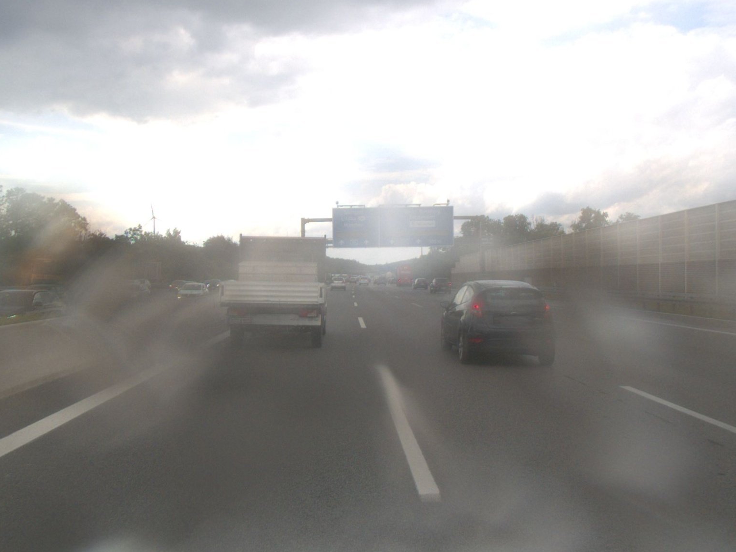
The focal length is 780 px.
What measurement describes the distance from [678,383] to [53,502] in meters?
9.45

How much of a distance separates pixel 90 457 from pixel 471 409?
4475 millimetres

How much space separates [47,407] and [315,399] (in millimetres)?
3199

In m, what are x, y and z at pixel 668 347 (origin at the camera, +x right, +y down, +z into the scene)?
(7.02, 1.59, 18.30)

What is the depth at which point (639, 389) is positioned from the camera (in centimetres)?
1114

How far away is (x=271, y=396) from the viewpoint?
10.1 m

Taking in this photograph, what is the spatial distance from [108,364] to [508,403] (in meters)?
7.17

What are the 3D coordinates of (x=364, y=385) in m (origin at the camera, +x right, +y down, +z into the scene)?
(-0.06, 1.51, 11.29)

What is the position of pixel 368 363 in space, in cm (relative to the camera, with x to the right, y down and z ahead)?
(1, 150, 1398)

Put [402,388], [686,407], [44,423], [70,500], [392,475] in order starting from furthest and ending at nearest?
[402,388]
[686,407]
[44,423]
[392,475]
[70,500]

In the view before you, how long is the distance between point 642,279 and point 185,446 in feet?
173

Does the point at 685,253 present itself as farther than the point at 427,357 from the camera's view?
Yes

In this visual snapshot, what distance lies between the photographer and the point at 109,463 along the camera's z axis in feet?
20.8

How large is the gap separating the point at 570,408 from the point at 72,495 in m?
6.00

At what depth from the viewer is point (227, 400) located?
9632mm

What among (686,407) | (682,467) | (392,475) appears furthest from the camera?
(686,407)

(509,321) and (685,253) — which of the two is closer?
(509,321)

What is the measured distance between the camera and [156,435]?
7.53 meters

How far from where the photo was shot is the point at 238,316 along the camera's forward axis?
46.0 feet

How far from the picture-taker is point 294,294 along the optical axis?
45.3ft

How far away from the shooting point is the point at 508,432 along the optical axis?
7883mm

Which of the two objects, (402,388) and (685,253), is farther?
(685,253)

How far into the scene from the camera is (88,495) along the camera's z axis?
5471 mm
